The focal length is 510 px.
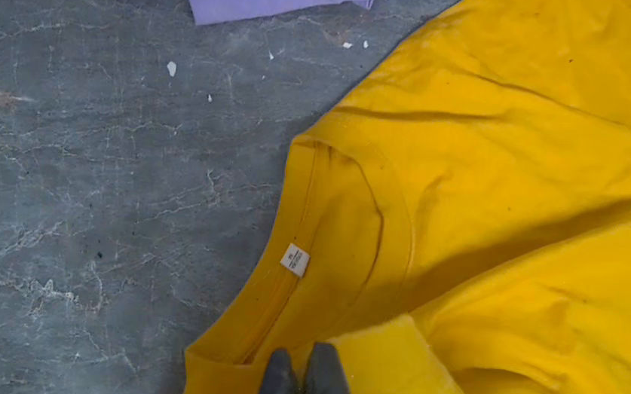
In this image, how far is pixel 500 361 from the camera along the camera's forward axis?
0.33 metres

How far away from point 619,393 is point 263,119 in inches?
10.60

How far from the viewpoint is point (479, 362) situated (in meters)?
0.33

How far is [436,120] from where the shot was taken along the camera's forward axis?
1.160 feet

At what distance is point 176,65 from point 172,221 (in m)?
0.10

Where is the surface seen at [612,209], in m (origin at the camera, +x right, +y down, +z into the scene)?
(0.206, 0.005, 0.364)

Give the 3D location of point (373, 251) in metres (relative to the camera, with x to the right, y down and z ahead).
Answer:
(0.036, 0.029, 0.332)

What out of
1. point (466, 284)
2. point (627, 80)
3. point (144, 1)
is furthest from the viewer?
point (627, 80)

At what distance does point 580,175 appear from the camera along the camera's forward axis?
1.199ft

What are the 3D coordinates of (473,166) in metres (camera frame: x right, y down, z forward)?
(0.109, -0.023, 0.356)

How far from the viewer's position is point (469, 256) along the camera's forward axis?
0.34 m

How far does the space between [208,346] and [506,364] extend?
178mm

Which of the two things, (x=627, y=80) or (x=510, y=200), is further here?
(x=627, y=80)

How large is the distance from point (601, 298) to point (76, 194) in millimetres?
342

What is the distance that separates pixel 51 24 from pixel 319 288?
0.25 metres

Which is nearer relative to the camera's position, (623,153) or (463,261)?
(463,261)

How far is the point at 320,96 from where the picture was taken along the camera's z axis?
359mm

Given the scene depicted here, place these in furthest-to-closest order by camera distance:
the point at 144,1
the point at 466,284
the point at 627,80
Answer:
the point at 627,80 > the point at 144,1 > the point at 466,284

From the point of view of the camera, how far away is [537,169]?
1.186 ft

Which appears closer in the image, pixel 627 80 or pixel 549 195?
pixel 549 195

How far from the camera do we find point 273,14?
359 millimetres

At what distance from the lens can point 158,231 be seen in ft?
1.08

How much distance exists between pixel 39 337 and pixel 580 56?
415 millimetres
